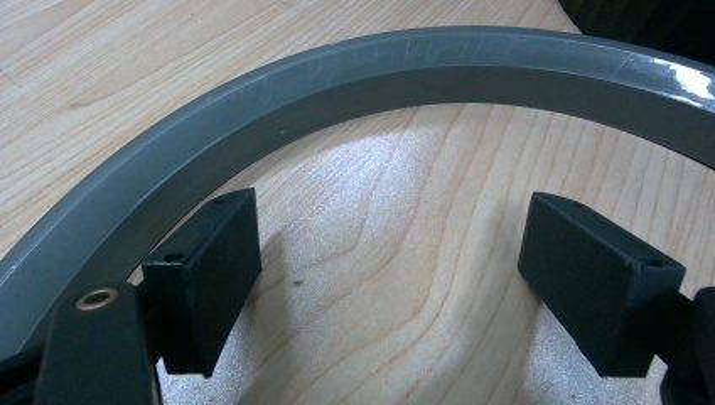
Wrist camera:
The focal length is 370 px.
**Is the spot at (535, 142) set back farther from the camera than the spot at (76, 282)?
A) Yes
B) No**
A) Yes

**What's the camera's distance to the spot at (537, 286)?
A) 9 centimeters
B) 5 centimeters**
A) 9 centimeters

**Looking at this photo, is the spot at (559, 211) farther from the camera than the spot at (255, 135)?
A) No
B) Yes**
A) No

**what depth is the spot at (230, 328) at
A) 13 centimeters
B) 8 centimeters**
B) 8 centimeters

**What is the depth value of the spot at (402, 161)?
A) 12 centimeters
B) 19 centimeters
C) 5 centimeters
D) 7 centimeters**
A) 12 centimeters

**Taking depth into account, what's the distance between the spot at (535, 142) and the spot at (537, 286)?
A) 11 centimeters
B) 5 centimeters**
B) 5 centimeters

